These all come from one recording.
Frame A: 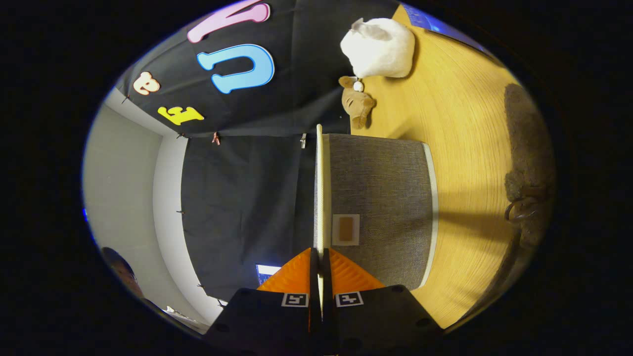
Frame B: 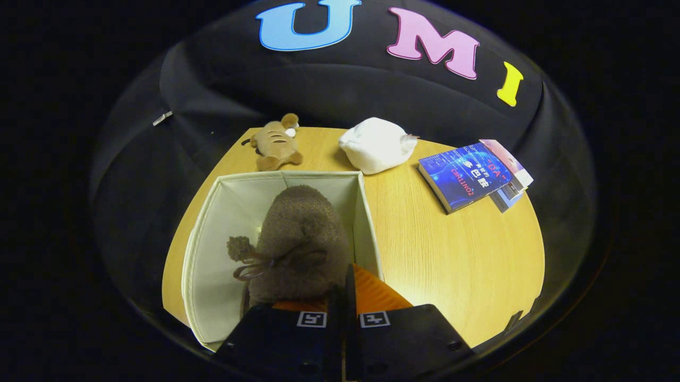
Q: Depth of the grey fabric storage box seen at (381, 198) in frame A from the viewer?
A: 0.180 m
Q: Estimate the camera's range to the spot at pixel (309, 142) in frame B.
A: 0.507 m
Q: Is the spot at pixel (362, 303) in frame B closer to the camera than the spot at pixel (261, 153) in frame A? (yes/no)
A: yes
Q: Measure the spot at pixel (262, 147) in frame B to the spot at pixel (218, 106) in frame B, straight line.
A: 0.420 m
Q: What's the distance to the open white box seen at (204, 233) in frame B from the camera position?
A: 0.155 m
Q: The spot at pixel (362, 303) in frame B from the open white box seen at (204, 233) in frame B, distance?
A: 0.192 m
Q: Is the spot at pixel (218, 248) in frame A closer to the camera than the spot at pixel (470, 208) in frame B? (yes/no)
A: no
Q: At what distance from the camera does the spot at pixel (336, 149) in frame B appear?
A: 0.483 m
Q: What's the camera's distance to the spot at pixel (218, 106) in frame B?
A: 0.483 m
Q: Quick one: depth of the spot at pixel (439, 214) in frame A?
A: 0.189 m
